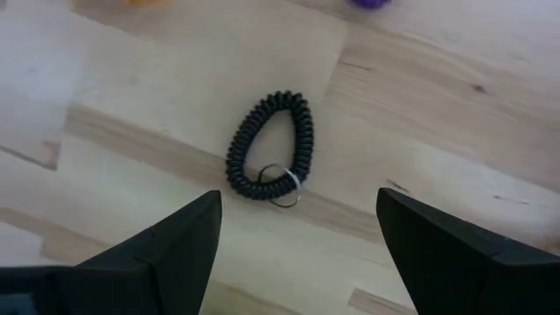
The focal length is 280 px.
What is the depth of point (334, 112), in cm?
14.2
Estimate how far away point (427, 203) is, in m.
0.145
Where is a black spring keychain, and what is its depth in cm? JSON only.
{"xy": [257, 191], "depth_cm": 14.8}
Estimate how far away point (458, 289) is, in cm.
6.8
